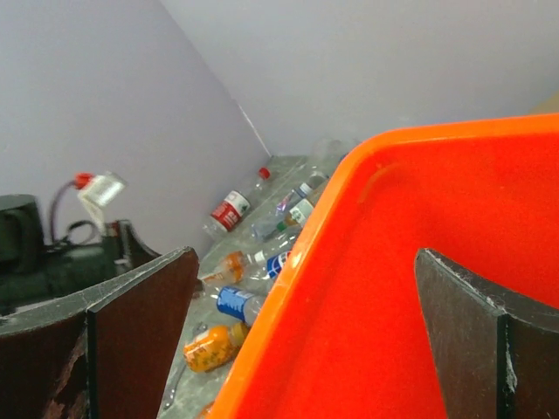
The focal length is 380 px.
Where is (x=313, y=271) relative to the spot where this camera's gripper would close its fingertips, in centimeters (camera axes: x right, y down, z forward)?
(1.3, 2.5, 11.0)

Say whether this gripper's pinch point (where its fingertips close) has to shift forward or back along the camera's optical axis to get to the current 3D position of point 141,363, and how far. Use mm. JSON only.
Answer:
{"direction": "back", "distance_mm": 40}

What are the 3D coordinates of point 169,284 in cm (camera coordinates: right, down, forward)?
(-3.5, 2.4, 12.8)

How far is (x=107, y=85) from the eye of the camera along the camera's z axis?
2.713ft

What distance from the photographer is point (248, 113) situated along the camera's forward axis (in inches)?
41.88

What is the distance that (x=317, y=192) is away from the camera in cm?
84.9

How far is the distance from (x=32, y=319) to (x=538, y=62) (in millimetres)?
685

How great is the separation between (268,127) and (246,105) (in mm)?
82

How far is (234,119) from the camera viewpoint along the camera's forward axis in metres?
1.06

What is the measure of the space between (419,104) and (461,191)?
501 millimetres

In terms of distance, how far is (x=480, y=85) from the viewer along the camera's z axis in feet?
2.03

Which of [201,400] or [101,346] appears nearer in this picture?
[101,346]

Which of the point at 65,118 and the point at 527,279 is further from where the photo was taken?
the point at 65,118

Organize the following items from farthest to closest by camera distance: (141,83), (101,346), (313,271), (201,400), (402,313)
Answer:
(141,83)
(201,400)
(402,313)
(313,271)
(101,346)

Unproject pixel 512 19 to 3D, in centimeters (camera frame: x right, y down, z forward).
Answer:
(34.0, -27.9, 51.6)

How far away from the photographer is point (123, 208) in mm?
866

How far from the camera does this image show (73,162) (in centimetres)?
79.1

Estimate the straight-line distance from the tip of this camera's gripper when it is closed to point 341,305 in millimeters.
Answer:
141

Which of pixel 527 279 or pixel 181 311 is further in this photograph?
pixel 527 279

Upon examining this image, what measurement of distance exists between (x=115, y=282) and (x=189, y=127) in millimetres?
905

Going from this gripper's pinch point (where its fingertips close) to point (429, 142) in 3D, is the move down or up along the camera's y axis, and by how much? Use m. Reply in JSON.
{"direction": "up", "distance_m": 0.067}

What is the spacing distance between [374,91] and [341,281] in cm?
58.9

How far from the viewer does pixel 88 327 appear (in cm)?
8.5

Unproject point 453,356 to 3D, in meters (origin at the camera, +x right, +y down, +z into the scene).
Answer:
(0.050, 0.042, 0.103)

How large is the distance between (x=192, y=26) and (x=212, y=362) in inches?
29.33

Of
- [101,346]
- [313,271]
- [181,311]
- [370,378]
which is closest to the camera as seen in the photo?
[101,346]

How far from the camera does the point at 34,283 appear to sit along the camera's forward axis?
43.4 centimetres
